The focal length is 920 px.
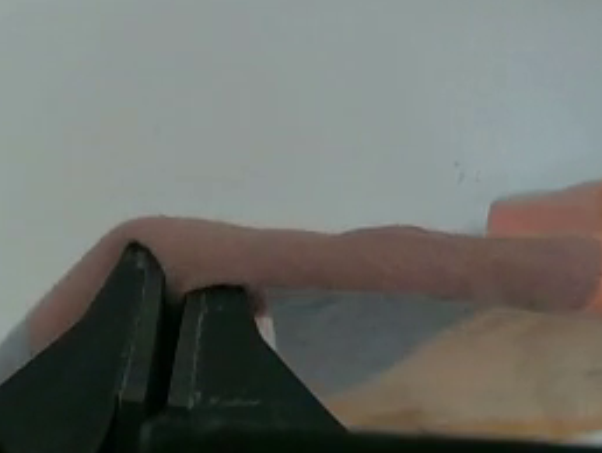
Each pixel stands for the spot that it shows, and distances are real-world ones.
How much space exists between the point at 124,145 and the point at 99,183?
3.2cm

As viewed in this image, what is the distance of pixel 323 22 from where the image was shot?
2.316 feet

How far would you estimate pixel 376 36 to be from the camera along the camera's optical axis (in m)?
0.725

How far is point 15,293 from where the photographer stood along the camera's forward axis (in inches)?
21.15

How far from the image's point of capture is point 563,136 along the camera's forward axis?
30.99 inches

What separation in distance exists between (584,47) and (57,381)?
80.8 centimetres

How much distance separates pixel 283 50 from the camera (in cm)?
68.0

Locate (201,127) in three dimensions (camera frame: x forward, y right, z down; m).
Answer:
(0.628, -0.069, -0.069)

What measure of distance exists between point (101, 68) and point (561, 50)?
1.378ft

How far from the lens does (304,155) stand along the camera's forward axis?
66.1cm

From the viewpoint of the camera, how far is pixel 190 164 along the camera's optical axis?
61.5 cm

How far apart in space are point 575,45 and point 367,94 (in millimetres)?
236

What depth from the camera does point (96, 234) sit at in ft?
1.878

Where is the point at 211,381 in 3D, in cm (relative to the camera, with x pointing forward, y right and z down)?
(9.2, -0.9, 1.5)

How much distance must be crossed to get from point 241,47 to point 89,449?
60.9cm

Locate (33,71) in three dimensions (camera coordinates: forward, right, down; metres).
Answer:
(0.584, -0.175, -0.102)

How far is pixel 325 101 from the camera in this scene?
0.682 metres
